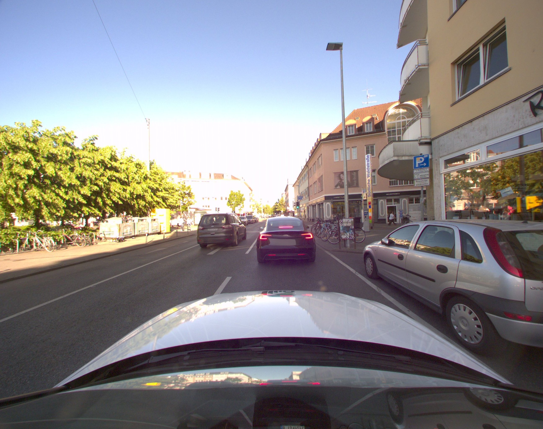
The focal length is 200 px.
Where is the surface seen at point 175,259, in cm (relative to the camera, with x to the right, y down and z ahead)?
(-374, 169, 759)

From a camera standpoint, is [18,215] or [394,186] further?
[394,186]

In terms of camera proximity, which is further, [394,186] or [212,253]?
[394,186]

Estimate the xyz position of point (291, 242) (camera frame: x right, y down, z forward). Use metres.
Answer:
(0.45, 0.81, 5.77)

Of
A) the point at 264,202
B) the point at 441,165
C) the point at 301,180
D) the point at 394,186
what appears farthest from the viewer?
the point at 264,202

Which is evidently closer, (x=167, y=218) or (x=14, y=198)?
(x=14, y=198)

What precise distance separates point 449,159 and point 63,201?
1898 centimetres

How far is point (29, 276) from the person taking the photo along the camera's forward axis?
633 centimetres

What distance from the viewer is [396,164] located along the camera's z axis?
970 cm

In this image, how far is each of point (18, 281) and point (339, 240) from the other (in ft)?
36.8

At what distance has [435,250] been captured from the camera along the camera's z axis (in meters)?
2.99

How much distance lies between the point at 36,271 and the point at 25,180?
22.3ft

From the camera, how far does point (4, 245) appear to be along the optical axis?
9530 millimetres

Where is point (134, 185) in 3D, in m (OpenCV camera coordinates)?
(-11.28, -2.20, 16.25)

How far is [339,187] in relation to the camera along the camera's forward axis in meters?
26.6

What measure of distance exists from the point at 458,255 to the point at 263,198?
6264cm

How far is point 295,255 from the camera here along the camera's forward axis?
5695 millimetres

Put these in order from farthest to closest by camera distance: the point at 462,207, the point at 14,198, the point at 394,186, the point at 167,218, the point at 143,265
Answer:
the point at 394,186
the point at 167,218
the point at 14,198
the point at 462,207
the point at 143,265

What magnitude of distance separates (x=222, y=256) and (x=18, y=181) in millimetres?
10888

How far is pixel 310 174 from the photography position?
1499 inches

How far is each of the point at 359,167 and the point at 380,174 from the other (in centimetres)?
1446

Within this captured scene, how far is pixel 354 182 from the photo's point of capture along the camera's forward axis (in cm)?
2601

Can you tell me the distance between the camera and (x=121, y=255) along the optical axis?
9476 millimetres
